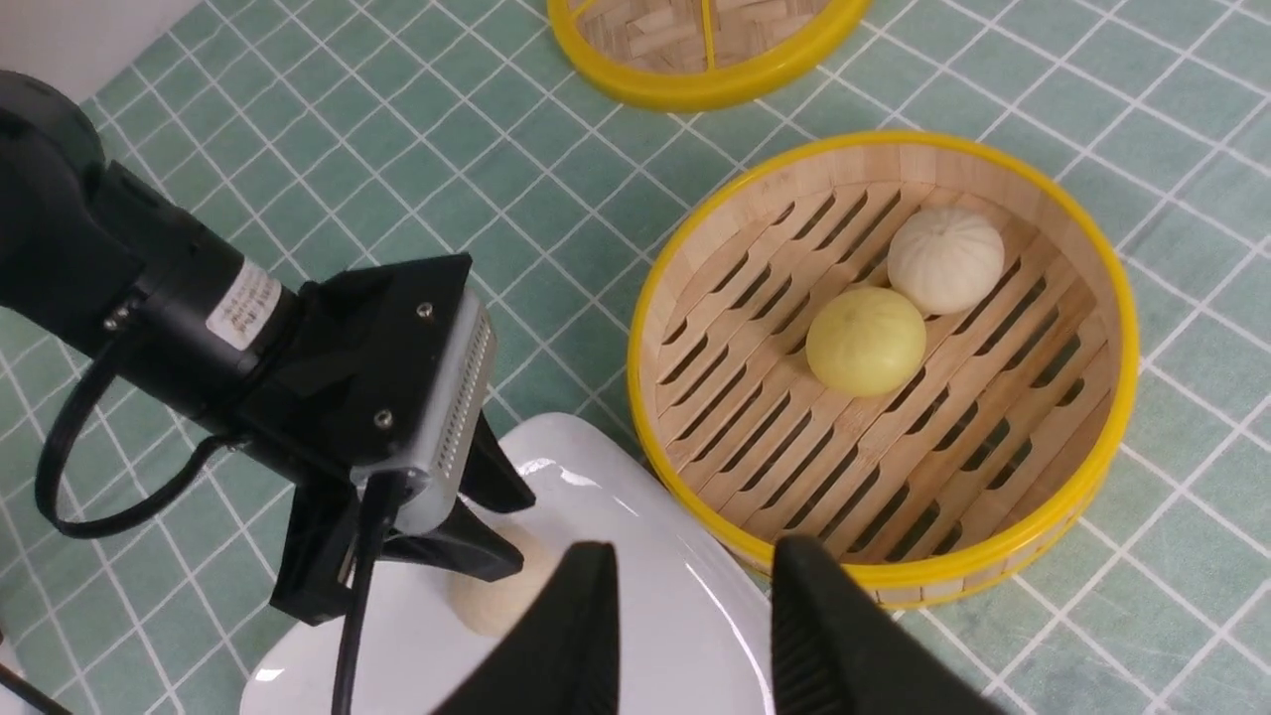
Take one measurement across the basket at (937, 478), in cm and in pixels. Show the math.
Physical span ≈ 22.0 cm
Opposite edges: (642, 295), (1125, 428)
Span in pixels = √((1125 - 642)² + (428 - 295)²) = 501 px
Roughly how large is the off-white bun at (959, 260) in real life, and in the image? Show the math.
Physical span ≈ 5.1 cm
Opposite edges: (888, 260), (1003, 260)
Span in pixels = 1003 - 888 = 115 px
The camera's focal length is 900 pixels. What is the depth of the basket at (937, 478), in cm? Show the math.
Distance = focal length × physical span / span in pixels = 900 × 22.0 / 501 = 39.5 cm
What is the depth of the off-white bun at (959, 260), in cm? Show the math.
Distance = focal length × physical span / span in pixels = 900 × 5.1 / 115 = 39.9 cm
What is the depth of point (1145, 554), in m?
0.398
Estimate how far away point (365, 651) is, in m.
0.469
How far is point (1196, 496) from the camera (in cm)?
40.2
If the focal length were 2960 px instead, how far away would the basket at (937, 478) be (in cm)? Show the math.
Distance = focal length × physical span / span in pixels = 2960 × 22.0 / 501 = 130.0 cm
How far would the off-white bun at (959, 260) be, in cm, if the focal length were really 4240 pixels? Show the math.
Distance = focal length × physical span / span in pixels = 4240 × 5.1 / 115 = 188.0 cm
